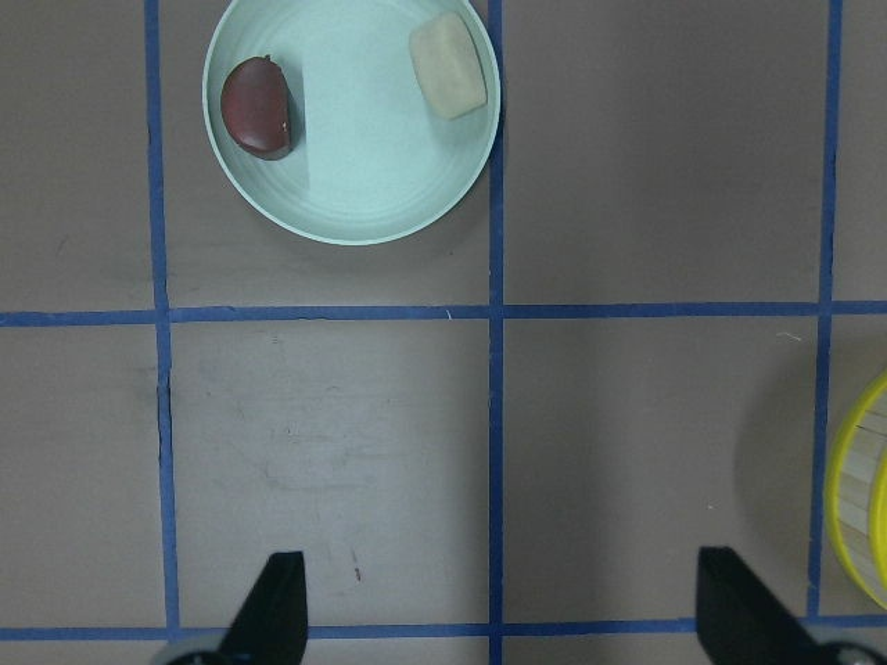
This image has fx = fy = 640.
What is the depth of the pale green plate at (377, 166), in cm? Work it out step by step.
Actual span ≈ 19.6 cm
Edges: (205, 122), (496, 122)
Apparent span = 496 - 205 = 291 px
Depth = focal length × actual span / apparent span = 640 × 19.6 / 291 = 43.1 cm
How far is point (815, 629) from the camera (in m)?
0.48
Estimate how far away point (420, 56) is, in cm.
43.4
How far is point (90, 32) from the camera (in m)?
0.45
